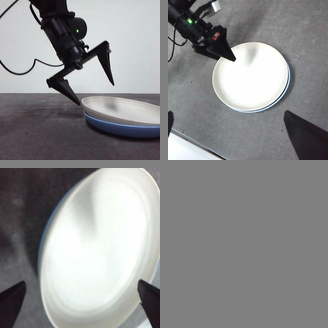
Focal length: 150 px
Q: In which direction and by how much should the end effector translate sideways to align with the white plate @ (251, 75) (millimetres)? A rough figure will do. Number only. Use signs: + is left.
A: -65
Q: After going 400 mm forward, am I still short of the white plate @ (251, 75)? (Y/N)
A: N
